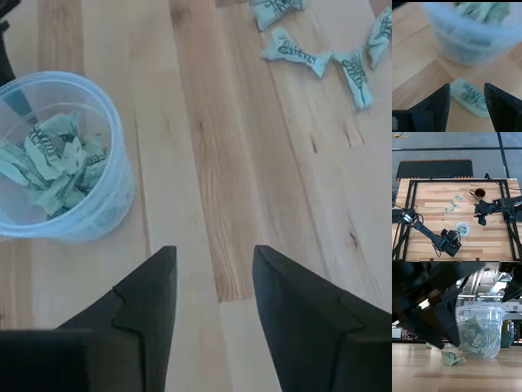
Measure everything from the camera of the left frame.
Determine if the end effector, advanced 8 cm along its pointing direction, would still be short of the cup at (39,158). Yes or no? yes
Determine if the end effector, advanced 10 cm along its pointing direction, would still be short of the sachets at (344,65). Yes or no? yes
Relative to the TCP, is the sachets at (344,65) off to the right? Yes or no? yes
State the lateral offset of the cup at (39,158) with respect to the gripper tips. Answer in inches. left 4.1
